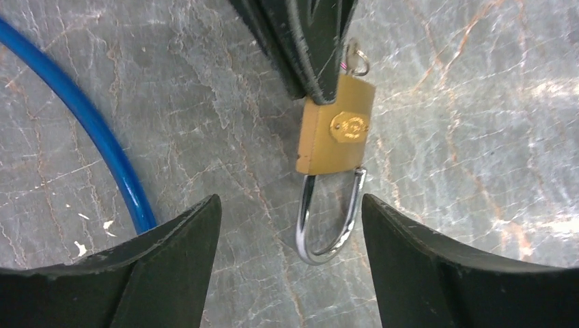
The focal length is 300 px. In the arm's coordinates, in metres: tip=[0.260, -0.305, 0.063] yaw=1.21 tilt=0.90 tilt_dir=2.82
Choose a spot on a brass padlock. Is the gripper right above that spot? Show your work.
Brass padlock: at (336, 122)
Going straight down, the gripper lands at: (294, 193)
Offset right in the picture ≈ 0.023 m
Offset up in the picture ≈ 0.039 m
Picture right, in the arm's axes = (cos(yaw), sin(yaw)) = (cos(1.21), sin(1.21)) = (0.353, 0.936)
Picture up, in the arm's axes = (-sin(yaw), cos(yaw)) = (-0.936, 0.353)
Move = offset right × picture right + offset up × picture up = 0.023 × (0.353, 0.936) + 0.039 × (-0.936, 0.353) = (-0.028, 0.035) m
New position = tip + move = (0.260, -0.305) + (-0.028, 0.035) = (0.232, -0.270) m
Length of the move = √((-0.028)² + 0.035²) = 0.045 m
Lined up (within 0.02 m)? 0.045 ≥ 0.02, so no
